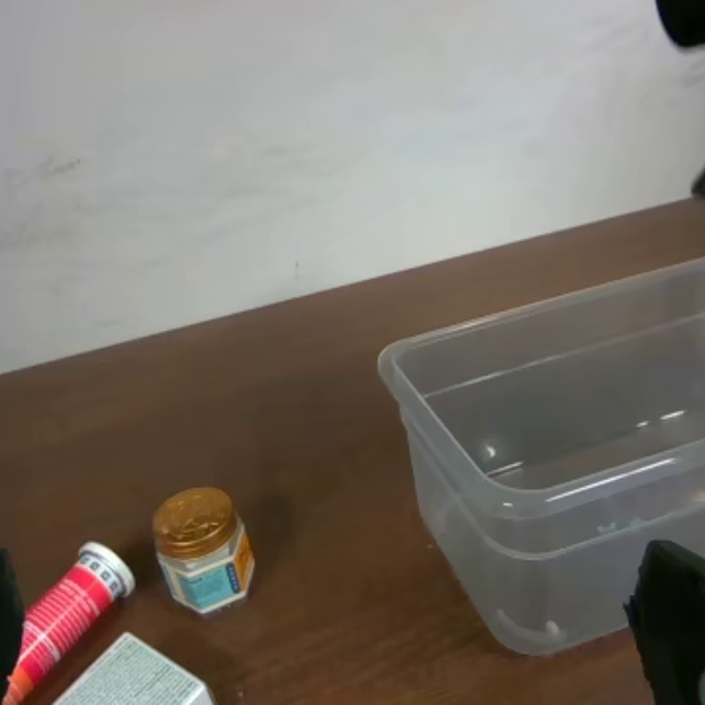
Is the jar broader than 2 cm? Yes.
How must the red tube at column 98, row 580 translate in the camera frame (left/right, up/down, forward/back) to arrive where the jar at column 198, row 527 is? Right: 5.2 cm / up: 3.0 cm / back: 1.3 cm.
